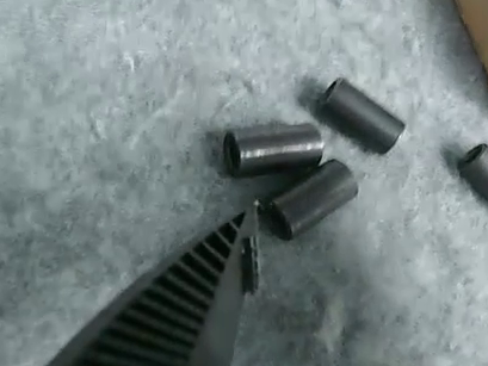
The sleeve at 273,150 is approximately 17 mm in width.
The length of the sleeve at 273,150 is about 37 mm.
